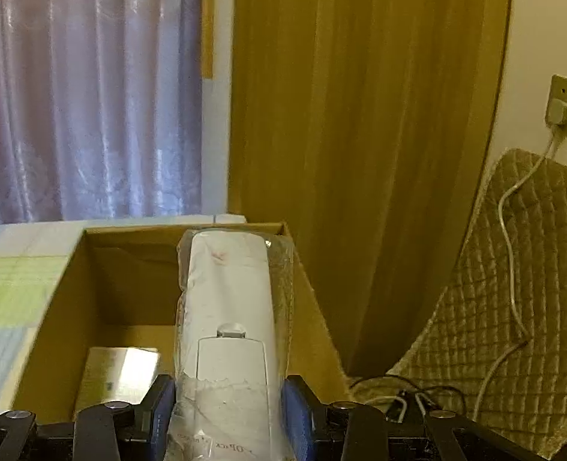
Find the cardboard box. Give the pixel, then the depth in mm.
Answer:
(56,309), 327 mm

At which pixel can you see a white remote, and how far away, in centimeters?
(231,343), 14.9 centimeters

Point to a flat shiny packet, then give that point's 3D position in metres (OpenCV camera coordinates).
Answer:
(120,379), at (-0.150, 0.137, 0.380)

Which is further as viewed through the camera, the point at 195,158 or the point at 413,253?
the point at 195,158

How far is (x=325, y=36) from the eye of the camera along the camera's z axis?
66.0cm

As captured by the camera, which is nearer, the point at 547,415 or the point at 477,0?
the point at 547,415

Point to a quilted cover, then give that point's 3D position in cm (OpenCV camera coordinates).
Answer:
[549, 295], at (39.5, 8.4, 57.4)

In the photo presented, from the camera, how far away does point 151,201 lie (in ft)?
5.289

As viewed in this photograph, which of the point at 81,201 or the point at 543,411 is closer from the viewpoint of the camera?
the point at 543,411

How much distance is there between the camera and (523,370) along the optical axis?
59.5cm

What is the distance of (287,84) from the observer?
26.98 inches

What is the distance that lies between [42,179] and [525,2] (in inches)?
61.72

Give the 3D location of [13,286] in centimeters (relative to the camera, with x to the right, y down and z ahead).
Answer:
(-36.7, 7.0, 53.1)

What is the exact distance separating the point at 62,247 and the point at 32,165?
101.2 centimetres

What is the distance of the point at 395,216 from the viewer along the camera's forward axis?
84.1 centimetres

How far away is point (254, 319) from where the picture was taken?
160 millimetres

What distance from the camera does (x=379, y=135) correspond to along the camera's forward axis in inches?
29.84

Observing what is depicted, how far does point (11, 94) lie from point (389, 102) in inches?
49.56

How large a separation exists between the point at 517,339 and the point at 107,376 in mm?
590

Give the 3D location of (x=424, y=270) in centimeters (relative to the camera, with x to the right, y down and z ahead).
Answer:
(30.1, 7.9, 92.2)

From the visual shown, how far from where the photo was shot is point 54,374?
0.304 meters
